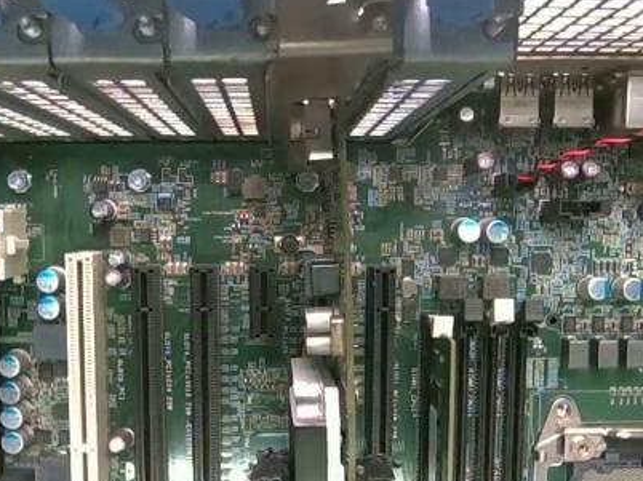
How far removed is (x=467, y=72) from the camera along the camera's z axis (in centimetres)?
12.4

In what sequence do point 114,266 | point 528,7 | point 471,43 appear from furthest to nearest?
1. point 114,266
2. point 528,7
3. point 471,43

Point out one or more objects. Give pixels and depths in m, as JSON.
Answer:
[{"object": "gpu", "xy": [315, 478], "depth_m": 0.141}, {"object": "green motherboard", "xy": [210, 214], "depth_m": 0.221}]

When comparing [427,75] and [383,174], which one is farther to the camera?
[383,174]

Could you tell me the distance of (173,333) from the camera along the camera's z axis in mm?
221

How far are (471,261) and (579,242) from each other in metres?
0.04

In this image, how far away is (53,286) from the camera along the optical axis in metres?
0.21

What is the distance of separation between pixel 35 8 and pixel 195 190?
0.12 metres

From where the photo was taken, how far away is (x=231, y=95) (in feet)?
0.47

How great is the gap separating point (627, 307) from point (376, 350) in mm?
93

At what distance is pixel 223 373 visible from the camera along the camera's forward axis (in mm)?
223

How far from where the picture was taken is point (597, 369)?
23.1cm

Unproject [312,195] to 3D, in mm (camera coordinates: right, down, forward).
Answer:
(-3, -16, 224)

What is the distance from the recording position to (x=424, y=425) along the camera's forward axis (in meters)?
0.23

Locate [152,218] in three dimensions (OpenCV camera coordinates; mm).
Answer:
(-60, -8, 220)

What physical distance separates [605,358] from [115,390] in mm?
174

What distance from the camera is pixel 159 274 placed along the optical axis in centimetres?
21.8

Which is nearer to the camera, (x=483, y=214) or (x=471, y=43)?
(x=471, y=43)
